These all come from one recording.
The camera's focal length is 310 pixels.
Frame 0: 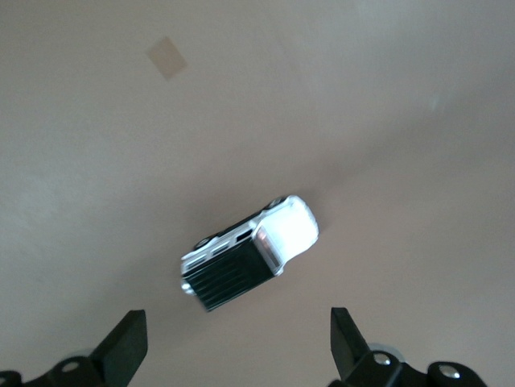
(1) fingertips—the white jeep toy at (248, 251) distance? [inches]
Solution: 4.1
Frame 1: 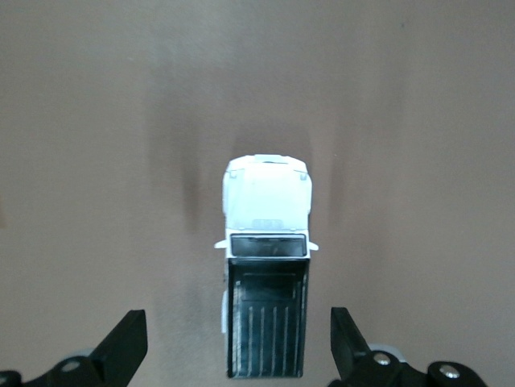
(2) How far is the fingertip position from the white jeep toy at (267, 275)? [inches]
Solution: 1.0
